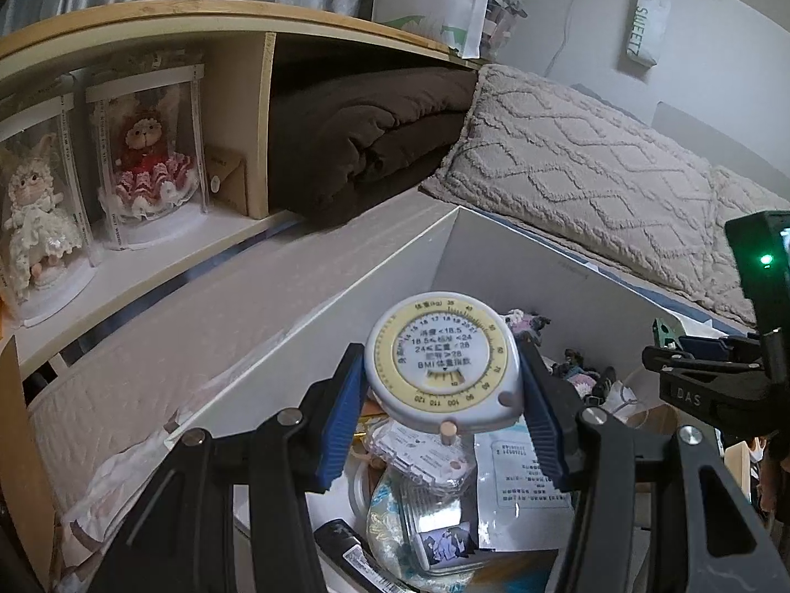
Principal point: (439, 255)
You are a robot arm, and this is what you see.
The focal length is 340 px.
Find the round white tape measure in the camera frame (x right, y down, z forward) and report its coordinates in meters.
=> 0.001, 0.028, 0.109
